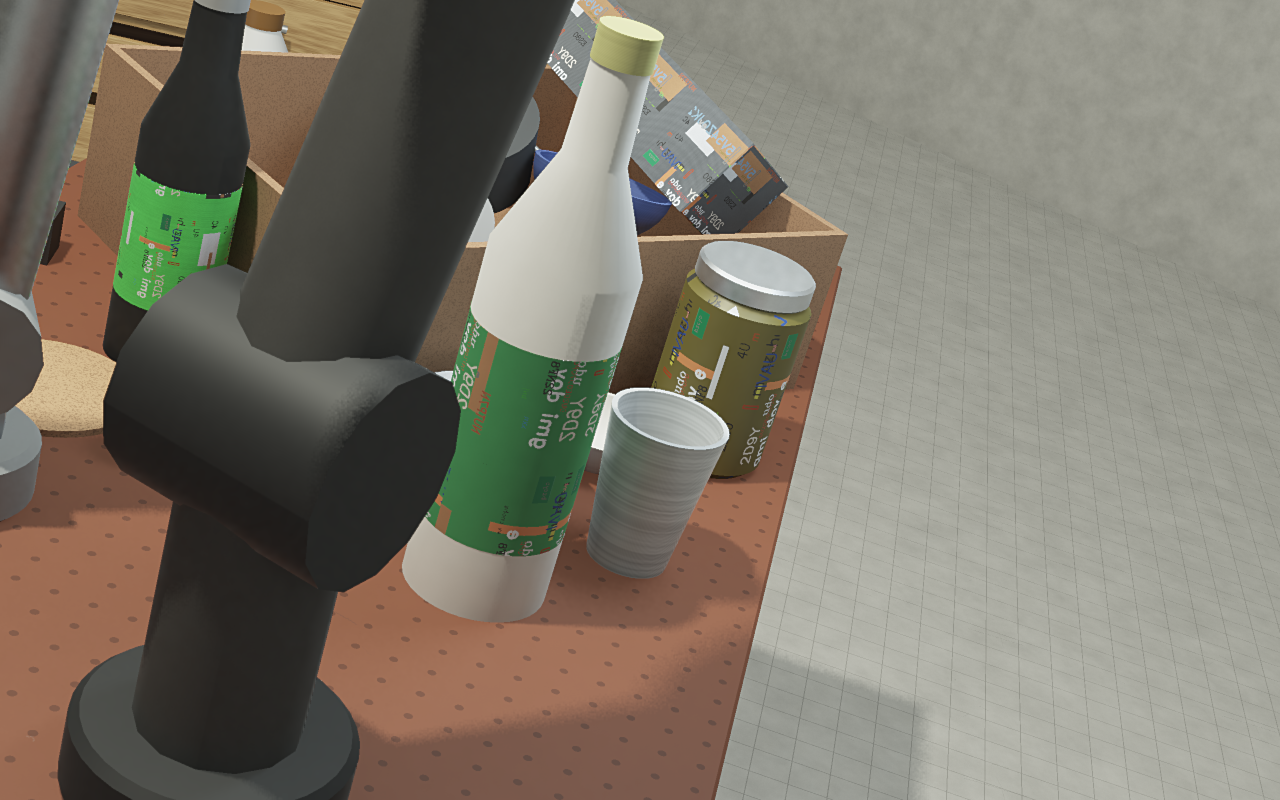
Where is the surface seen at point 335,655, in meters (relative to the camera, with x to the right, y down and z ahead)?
(-0.143, 0.120, 0.863)

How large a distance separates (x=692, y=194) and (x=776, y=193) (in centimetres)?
7.3

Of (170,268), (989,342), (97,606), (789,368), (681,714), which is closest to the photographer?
(97,606)

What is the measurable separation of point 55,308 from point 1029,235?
126.31 inches

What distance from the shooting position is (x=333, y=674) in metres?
0.85

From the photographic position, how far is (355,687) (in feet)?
2.77

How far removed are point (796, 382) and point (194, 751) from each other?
67.9 centimetres

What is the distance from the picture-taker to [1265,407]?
11.408 feet

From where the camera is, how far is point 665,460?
0.96 m

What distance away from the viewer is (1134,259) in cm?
411.3

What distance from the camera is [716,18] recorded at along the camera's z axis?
4.75 metres

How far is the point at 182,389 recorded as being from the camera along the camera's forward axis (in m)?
0.65

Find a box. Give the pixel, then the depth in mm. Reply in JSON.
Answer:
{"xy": [679, 134], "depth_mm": 1237}

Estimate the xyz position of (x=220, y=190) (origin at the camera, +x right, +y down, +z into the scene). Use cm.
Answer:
(-23.1, -11.5, 101.3)

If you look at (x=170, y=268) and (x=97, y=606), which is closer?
(x=97, y=606)

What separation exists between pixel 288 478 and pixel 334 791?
159 millimetres

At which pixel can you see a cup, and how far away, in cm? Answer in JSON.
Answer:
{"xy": [650, 478], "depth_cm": 96.8}

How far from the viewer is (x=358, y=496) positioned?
25.76 inches

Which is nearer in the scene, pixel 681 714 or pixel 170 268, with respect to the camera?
pixel 681 714
